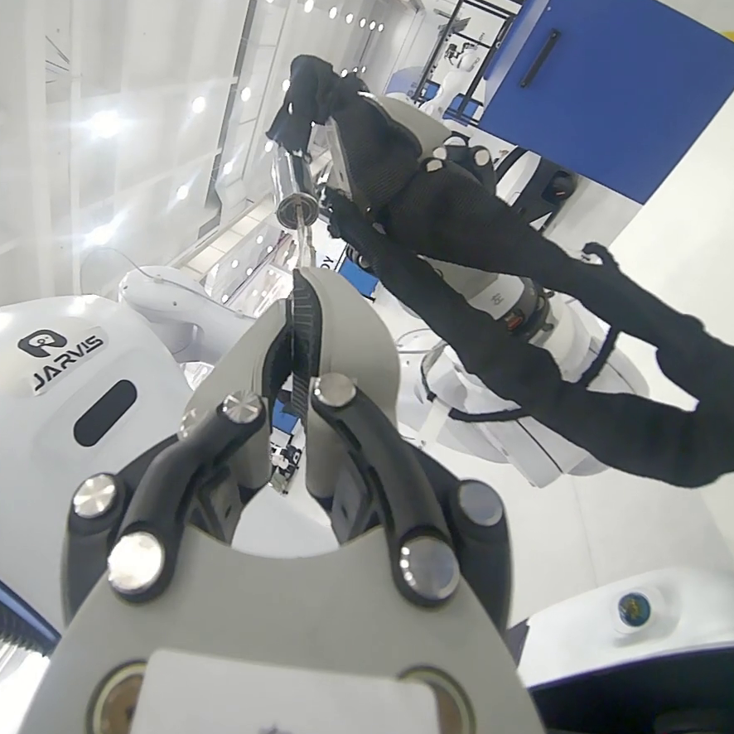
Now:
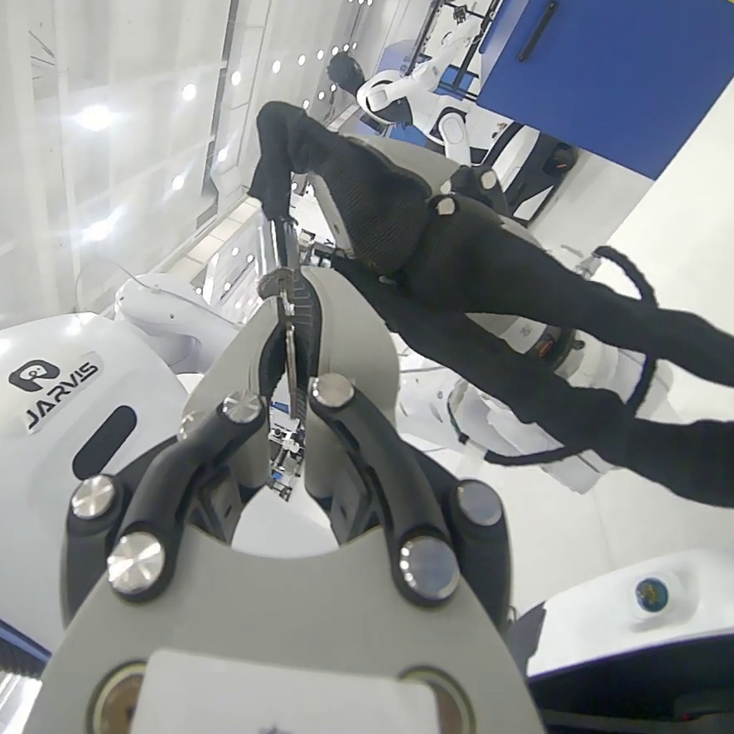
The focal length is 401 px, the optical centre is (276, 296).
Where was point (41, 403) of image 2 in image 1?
[47, 368]
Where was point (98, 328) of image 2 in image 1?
[103, 309]
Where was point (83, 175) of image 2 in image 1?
[89, 178]
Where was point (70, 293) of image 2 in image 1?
[69, 295]
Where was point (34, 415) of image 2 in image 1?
[40, 378]
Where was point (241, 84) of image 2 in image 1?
[250, 100]
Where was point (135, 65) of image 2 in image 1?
[147, 75]
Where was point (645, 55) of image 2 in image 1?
[643, 87]
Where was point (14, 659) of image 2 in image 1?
[1, 620]
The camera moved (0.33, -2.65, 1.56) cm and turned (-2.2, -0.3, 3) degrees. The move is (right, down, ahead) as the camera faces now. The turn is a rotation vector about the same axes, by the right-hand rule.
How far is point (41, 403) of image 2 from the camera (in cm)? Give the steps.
Match in image 1: (47, 368)
Lens distortion: too large to triangulate
Depth ≈ 29.7 cm
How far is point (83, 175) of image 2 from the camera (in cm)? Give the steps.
Match in image 1: (89, 178)
Lens distortion: small
With the camera's turn undone = (89, 178) rotated by (2.2, 0.3, -3) degrees = (83, 171)
Disparity in y = 171 - 175 = -4 px, too small to triangulate
Depth ≈ 388.9 cm
